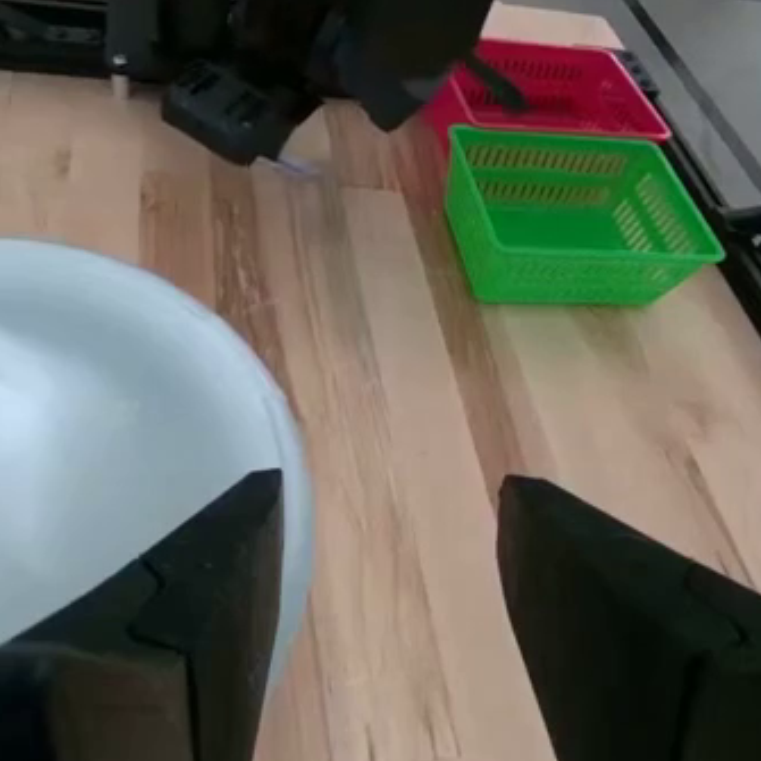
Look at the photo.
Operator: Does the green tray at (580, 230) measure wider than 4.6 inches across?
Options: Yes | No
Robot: Yes
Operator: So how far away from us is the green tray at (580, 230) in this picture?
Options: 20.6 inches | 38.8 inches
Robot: 20.6 inches
